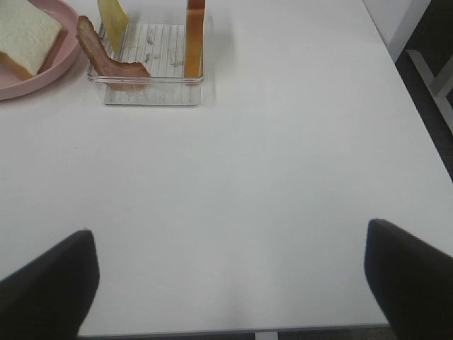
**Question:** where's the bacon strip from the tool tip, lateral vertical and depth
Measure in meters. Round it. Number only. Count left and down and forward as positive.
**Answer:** 0.14, -0.02, 0.34

